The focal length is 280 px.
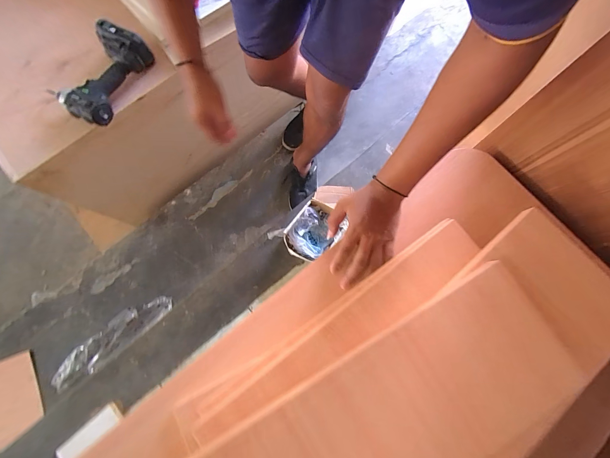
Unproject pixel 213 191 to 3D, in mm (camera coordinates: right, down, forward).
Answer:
(-358, -149, 1117)

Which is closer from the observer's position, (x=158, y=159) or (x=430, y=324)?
(x=430, y=324)

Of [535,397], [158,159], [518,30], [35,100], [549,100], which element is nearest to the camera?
[518,30]

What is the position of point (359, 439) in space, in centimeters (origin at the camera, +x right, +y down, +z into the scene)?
(5.2, 19.8, 26.4)

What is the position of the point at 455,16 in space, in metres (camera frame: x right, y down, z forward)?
(0.679, -0.959, 1.251)

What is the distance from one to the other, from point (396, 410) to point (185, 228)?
3.220 ft

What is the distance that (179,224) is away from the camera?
1.07 metres

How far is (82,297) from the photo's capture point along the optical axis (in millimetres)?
1027

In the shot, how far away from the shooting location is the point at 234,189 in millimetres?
1124

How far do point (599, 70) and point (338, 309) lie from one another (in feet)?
1.34

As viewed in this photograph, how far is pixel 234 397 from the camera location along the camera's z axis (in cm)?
33.0

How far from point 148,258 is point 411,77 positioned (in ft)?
4.26

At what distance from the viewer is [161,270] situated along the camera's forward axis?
1.03 meters

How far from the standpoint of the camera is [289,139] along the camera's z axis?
109.8 centimetres

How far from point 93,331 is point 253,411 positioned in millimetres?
968

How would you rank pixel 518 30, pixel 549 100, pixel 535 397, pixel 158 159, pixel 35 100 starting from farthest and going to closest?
pixel 158 159 → pixel 35 100 → pixel 549 100 → pixel 535 397 → pixel 518 30

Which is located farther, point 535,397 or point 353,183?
point 353,183

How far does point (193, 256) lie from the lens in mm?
1047

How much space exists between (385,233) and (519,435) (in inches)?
10.02

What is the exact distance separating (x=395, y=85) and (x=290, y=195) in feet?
2.23

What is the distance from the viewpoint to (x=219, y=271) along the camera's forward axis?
2.717ft

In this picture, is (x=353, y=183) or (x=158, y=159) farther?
(x=158, y=159)

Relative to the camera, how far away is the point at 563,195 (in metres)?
0.43
